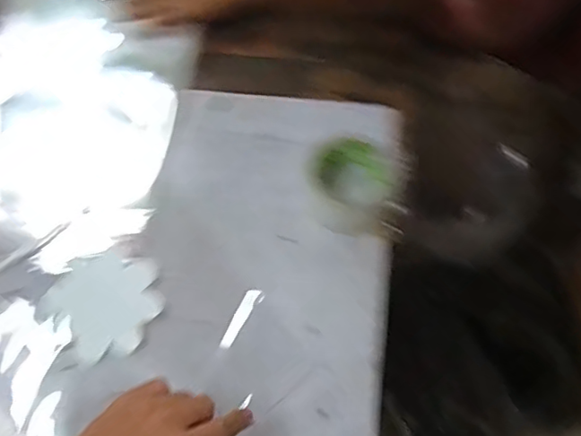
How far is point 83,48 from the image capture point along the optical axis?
28.30 inches

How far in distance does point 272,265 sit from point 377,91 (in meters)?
0.316

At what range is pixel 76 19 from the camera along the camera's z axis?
0.725 metres

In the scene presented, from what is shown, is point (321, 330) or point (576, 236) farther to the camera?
point (576, 236)

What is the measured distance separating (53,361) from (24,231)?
148 millimetres

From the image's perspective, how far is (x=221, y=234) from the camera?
24.27 inches

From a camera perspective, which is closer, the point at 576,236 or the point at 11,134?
the point at 11,134

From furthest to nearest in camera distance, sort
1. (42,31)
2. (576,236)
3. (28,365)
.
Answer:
1. (576,236)
2. (42,31)
3. (28,365)

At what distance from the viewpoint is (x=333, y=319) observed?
1.904 feet

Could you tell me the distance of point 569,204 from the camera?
1507 mm

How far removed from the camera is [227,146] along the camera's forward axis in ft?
2.215

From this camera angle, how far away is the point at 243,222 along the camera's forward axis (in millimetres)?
621

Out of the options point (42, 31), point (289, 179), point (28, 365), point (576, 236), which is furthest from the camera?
point (576, 236)

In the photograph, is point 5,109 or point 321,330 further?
point 5,109

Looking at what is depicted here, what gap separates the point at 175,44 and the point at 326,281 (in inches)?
14.56

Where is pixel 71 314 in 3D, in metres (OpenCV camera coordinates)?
(-0.220, 0.097, 0.588)

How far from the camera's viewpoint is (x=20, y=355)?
571 mm

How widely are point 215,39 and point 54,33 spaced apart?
0.196m

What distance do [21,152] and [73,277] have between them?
0.170 metres

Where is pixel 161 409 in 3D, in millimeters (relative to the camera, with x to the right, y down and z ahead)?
(-102, 151, 464)

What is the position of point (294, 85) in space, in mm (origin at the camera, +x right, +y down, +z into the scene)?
(5, -176, 780)

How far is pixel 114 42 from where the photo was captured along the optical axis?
0.730 meters

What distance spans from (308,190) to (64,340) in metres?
0.290
